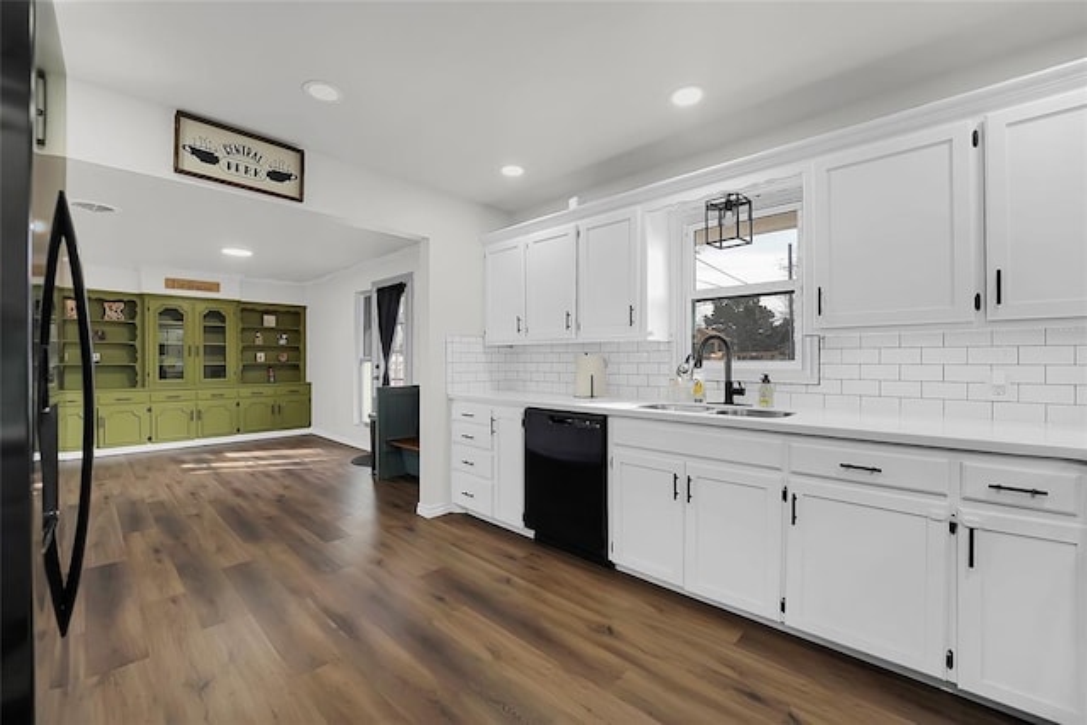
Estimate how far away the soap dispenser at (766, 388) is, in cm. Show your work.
Edges: (766, 373), (765, 407)
True size: about 19.1 cm
Apparent size = sqrt((766 - 765)^2 + (407 - 373)^2) = 34 px
Focal length: about 490 px
Depth = focal length * true size / apparent size = 490 * 19.1 / 34 = 275.3 cm
